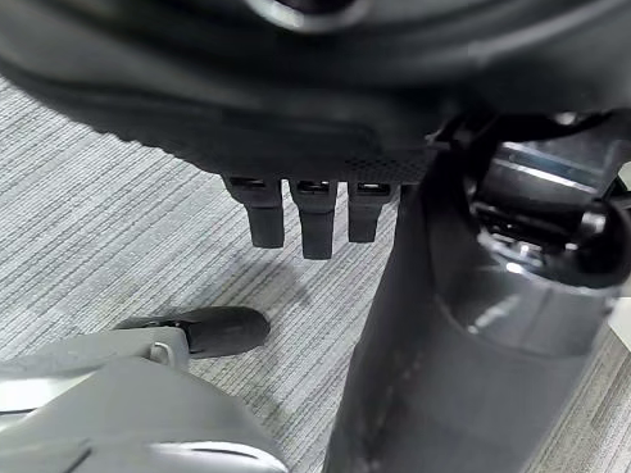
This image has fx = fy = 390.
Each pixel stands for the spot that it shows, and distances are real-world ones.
pixel (x=344, y=433) → pixel (x=539, y=432) length ... 2 inches
pixel (x=344, y=433)/pixel (x=413, y=463) farther from lens ... pixel (x=344, y=433)
pixel (x=539, y=432) distance from lens ... 3 inches
line length pixel (x=119, y=241) to pixel (x=549, y=168) ... 24 inches
